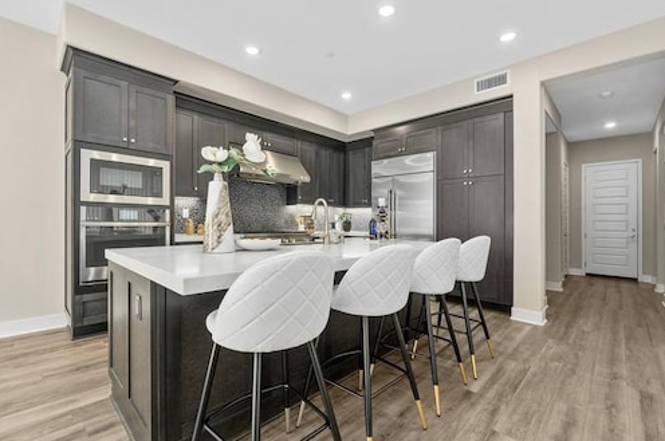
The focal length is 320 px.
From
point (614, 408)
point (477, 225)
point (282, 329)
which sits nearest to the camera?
point (282, 329)

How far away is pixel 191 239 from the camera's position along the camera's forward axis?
12.5 ft

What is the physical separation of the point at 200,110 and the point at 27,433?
3.41 meters

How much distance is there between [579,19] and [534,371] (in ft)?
10.1

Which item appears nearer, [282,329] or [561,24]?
[282,329]

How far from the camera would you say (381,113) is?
5.17 m

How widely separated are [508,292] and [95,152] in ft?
15.3

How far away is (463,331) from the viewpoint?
311cm

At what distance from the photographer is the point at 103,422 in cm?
170

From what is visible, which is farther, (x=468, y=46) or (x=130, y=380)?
(x=468, y=46)

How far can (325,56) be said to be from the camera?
3639 mm

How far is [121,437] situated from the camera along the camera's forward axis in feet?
5.23

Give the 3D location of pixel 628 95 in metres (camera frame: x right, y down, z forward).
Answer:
(3.99, -1.69, 4.53)

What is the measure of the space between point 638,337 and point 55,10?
627cm

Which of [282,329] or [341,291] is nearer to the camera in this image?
[282,329]

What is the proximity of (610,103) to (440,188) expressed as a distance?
9.40 ft

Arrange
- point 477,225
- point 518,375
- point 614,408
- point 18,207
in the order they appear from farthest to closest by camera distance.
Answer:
1. point 477,225
2. point 18,207
3. point 518,375
4. point 614,408

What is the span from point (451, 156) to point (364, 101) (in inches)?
62.9

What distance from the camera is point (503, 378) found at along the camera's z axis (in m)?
2.34

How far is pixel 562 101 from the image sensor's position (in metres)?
4.80

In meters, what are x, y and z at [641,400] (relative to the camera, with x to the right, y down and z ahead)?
(1.93, 1.13, 2.08)

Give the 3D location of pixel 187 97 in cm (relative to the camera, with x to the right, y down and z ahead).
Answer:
(-176, -148, 380)

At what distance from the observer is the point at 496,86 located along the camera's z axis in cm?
395
